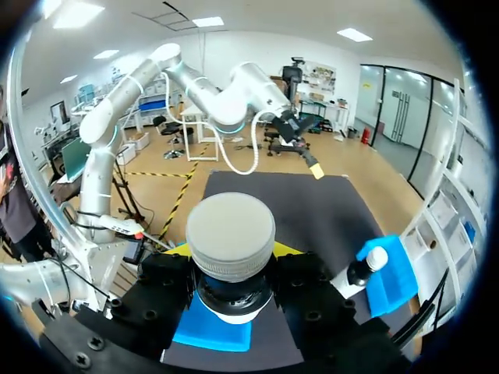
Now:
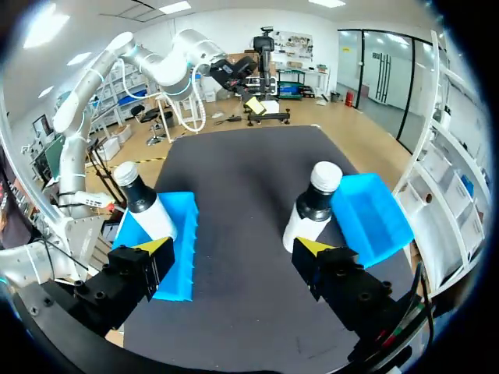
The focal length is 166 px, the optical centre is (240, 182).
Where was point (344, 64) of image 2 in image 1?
[363, 99]
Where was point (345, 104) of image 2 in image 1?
[361, 141]
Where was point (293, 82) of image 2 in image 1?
[314, 114]
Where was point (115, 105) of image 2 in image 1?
[136, 110]
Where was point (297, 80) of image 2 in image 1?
[318, 113]
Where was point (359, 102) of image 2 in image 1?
[374, 140]
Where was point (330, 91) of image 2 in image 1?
[347, 127]
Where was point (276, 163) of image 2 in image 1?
[314, 217]
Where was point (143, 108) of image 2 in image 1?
[164, 119]
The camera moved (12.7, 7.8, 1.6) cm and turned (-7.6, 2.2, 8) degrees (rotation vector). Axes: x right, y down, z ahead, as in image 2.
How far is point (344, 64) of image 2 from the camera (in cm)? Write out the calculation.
In image 1: (363, 99)
Lens distortion: too large to triangulate
Depth: about 304.9 cm
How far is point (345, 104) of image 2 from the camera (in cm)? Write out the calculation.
In image 1: (361, 141)
Lens distortion: too large to triangulate
Depth: about 343.2 cm
